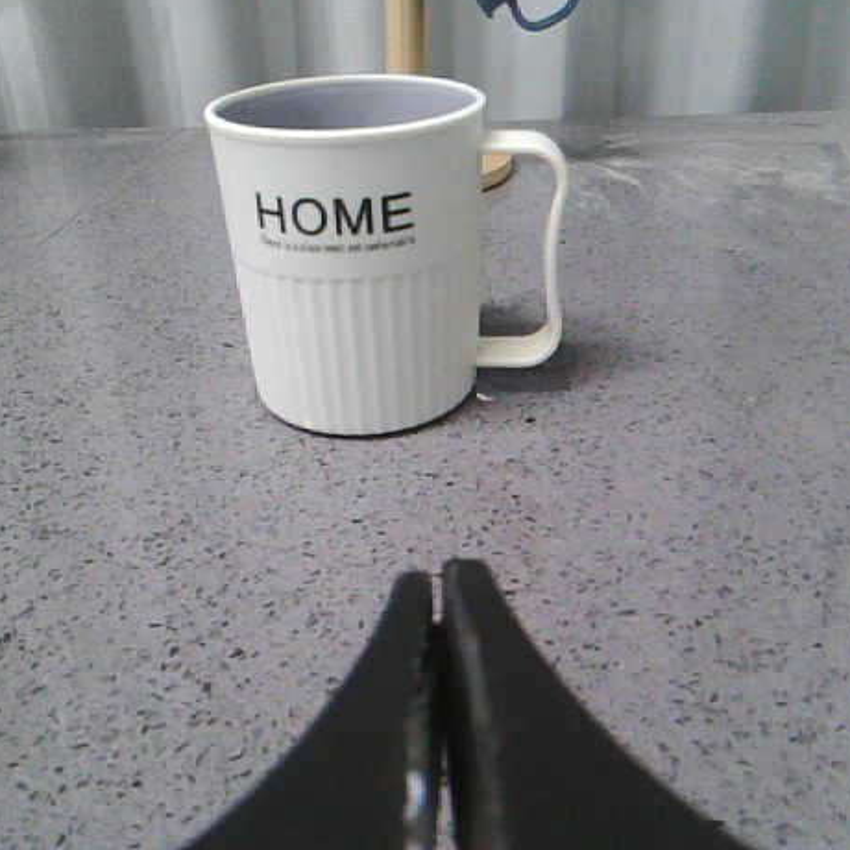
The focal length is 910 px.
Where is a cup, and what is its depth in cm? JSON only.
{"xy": [357, 261], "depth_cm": 25.8}
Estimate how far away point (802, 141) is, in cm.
58.0
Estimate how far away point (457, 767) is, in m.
0.09
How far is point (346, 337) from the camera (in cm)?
27.2
